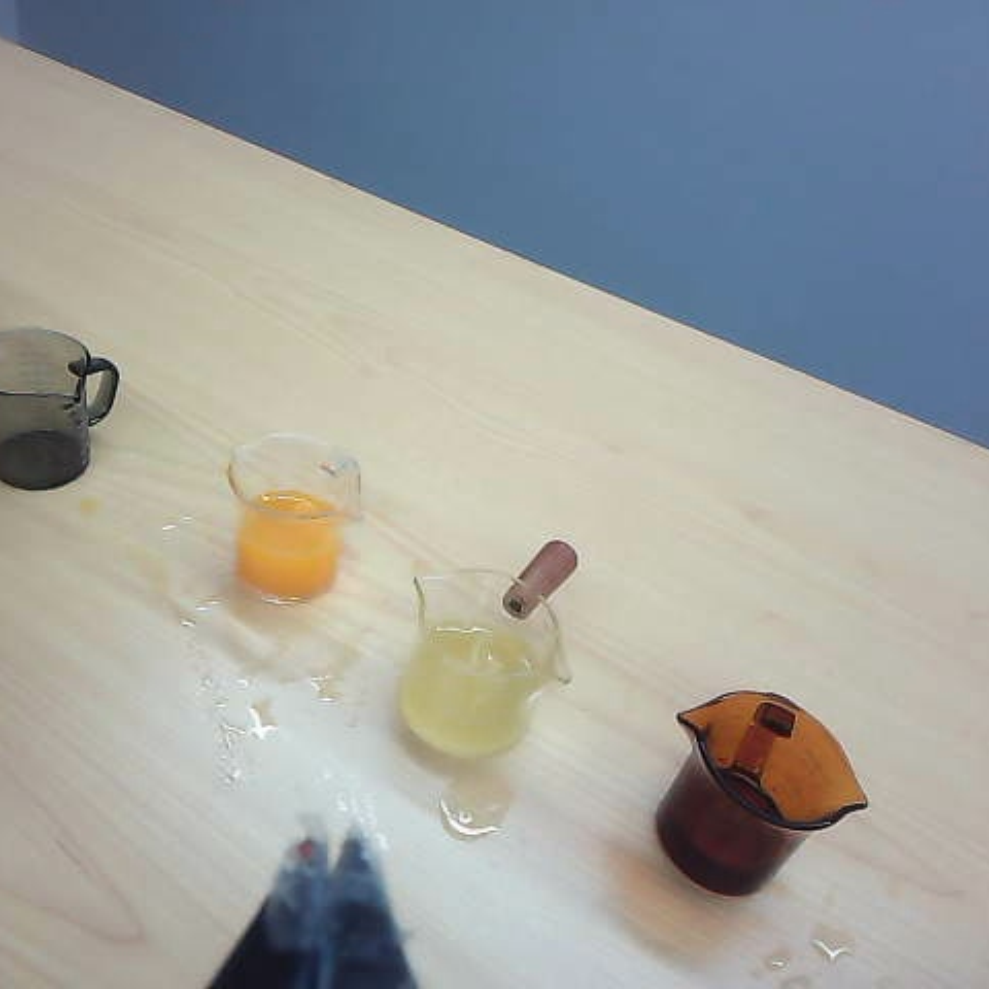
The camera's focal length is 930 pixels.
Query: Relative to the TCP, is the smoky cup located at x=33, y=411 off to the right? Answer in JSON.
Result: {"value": false}
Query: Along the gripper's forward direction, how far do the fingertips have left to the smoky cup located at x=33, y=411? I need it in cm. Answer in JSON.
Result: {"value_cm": 33.6}
